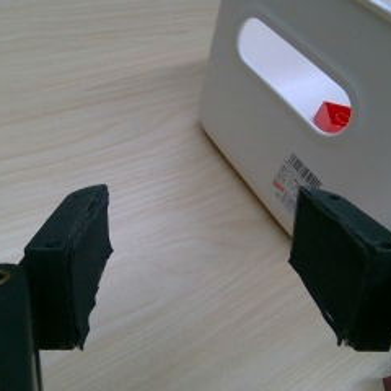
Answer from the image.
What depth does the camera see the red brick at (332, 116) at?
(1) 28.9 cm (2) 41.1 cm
1
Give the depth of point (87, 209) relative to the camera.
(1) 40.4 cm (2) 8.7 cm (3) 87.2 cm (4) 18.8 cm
2
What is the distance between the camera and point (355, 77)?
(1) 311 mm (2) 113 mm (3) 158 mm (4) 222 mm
3
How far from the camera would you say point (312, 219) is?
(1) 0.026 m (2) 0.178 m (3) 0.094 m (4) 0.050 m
3
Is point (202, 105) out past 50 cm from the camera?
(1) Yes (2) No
2
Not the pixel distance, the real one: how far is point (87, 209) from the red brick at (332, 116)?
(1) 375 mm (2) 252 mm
2
